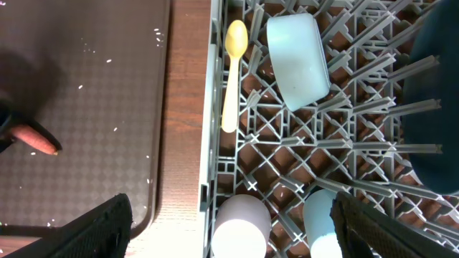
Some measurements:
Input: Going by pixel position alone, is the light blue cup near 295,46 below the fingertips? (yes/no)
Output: No
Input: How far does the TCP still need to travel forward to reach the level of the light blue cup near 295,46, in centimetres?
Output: Roughly 19 cm
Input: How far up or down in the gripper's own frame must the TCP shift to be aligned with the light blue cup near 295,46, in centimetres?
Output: Up by 5 cm
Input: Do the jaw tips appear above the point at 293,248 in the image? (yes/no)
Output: Yes
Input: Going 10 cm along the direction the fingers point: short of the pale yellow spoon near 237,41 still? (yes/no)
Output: Yes
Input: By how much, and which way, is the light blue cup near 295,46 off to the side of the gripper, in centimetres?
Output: Right by 7 cm
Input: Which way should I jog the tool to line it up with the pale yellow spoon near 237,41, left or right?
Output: Right
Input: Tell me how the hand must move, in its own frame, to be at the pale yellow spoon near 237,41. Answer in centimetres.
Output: Right by 1 cm, up by 5 cm, forward by 28 cm
